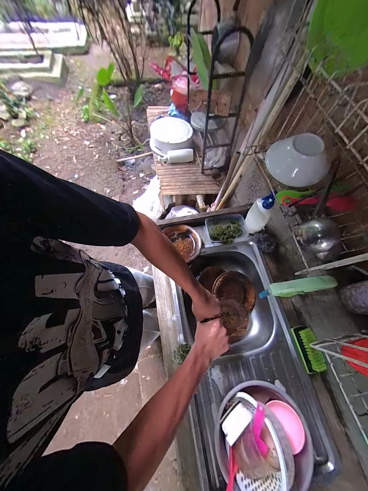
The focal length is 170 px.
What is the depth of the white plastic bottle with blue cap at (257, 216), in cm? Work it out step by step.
Opposite edges: (269, 193), (249, 233)
Real size parallel to the image plane ≈ 17.5 cm
Size in the image = √((269 - 249)² + (233 - 193)²) = 45 px
Distance from the camera = focal length · real size / size in the image = 170 · 17.5 / 45 = 66.1 cm
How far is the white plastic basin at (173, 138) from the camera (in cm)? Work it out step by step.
Opposite edges: (149, 133), (193, 133)
Real size parallel to the image plane ≈ 31.4 cm
Size in the image = 193 - 149 = 44 px
Distance from the camera = focal length · real size / size in the image = 170 · 31.4 / 44 = 121.3 cm
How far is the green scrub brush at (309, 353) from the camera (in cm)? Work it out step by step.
Opposite edges: (300, 326), (319, 373)
Real size parallel to the image plane ≈ 17.2 cm
Size in the image = √((319 - 300)² + (373 - 326)²) = 51 px
Distance from the camera = focal length · real size / size in the image = 170 · 17.2 / 51 = 57.3 cm
